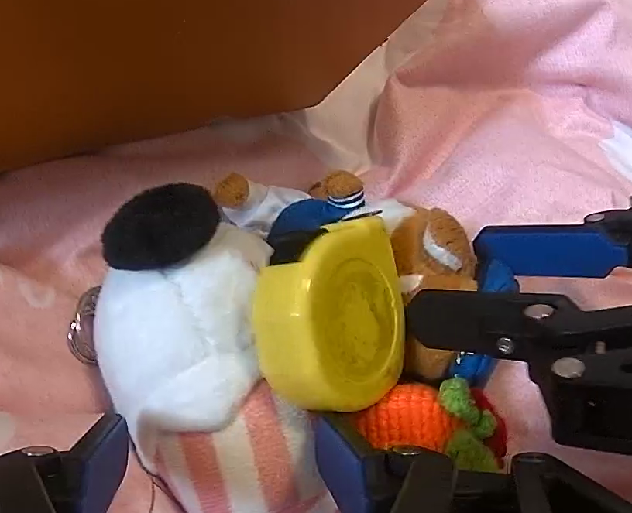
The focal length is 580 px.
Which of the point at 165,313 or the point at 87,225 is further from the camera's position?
the point at 87,225

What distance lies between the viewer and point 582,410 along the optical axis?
0.377ft

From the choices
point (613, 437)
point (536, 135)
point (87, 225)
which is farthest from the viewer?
point (536, 135)

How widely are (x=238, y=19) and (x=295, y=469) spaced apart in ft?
0.477

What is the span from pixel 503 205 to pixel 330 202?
98mm

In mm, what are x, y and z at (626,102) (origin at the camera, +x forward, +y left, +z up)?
(333, -208, 102)

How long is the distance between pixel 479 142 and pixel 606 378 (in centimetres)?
20.9

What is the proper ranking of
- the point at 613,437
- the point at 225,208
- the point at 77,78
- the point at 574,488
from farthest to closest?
the point at 225,208
the point at 77,78
the point at 613,437
the point at 574,488

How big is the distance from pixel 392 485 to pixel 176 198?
0.326ft

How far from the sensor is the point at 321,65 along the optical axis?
0.823 feet

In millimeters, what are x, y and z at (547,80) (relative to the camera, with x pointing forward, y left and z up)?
(345, -154, 114)

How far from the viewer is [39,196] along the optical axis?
20.4 centimetres

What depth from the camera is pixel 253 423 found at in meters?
0.148

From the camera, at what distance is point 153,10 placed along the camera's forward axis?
0.158 meters

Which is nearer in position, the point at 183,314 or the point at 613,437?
the point at 613,437

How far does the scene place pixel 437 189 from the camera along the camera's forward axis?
0.926 feet

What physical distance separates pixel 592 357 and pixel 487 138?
205 mm

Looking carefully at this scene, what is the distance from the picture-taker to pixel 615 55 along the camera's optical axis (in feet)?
1.059

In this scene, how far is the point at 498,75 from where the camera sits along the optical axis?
0.340 m

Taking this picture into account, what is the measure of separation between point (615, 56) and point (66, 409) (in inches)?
14.30

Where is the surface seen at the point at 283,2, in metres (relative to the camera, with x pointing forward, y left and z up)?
(0.188, 0.009, 0.089)

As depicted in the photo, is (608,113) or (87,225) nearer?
(87,225)

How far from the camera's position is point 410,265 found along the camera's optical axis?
0.186 m
